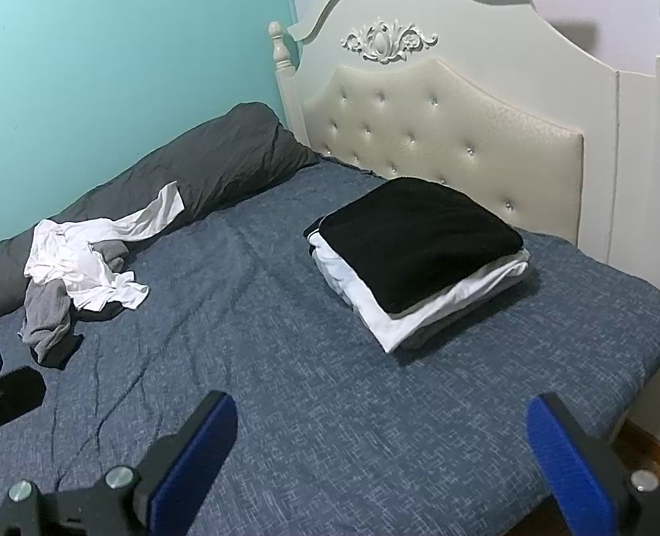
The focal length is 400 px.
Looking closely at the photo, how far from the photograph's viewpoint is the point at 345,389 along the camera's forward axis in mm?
506

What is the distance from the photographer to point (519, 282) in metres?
0.561

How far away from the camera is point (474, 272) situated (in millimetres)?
502

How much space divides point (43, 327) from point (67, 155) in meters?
0.748

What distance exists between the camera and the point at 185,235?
115.6 centimetres

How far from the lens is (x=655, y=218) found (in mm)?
434

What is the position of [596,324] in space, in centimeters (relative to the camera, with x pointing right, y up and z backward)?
(35.6, -7.4, -44.0)

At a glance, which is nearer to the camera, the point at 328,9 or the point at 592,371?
the point at 592,371

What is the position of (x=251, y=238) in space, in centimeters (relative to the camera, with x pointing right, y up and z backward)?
(-20.7, 7.8, -103.0)

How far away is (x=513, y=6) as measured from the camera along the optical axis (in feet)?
1.651

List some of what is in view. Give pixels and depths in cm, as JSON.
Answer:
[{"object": "cream tufted headboard", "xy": [449, 119], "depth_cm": 76.0}, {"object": "blue bedspread", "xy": [333, 427], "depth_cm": 45.8}, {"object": "rolled dark grey duvet", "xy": [128, 208], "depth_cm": 114.0}]

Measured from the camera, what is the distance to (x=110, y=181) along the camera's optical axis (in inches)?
49.04

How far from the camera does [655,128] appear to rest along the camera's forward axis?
0.380m

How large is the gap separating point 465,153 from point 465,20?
28.0 centimetres

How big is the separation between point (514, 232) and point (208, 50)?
1.349 meters

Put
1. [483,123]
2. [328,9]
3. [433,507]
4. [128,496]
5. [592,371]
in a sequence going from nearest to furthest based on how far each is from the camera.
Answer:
[128,496], [433,507], [592,371], [483,123], [328,9]

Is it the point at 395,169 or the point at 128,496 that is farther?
the point at 395,169

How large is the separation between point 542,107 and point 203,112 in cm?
123.8
